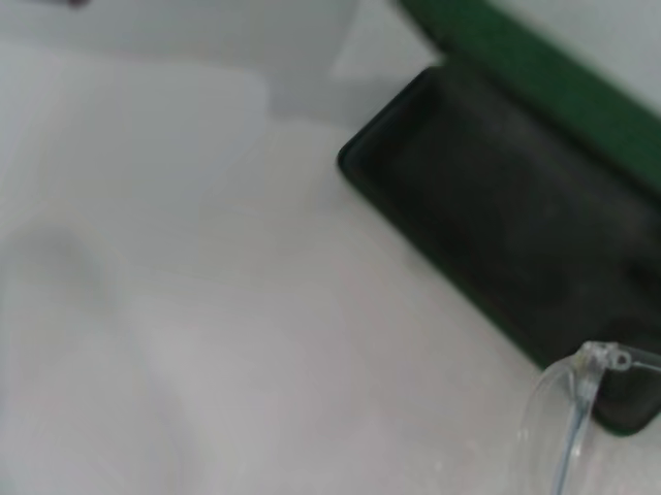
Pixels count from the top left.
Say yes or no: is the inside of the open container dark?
Yes, the inside of the container is dark.
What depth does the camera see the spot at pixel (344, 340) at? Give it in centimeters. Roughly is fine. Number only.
26
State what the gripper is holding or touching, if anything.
No gripper is clearly visible, so I can't tell whether it is holding or touching anything.
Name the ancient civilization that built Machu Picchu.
The Inca
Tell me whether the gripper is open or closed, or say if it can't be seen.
No gripper clearly visible
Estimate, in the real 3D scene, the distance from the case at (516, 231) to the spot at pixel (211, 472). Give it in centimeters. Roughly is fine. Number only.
16
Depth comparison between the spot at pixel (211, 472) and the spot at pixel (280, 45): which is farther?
spot at pixel (280, 45)
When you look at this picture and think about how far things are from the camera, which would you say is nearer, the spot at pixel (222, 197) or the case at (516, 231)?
case at (516, 231)
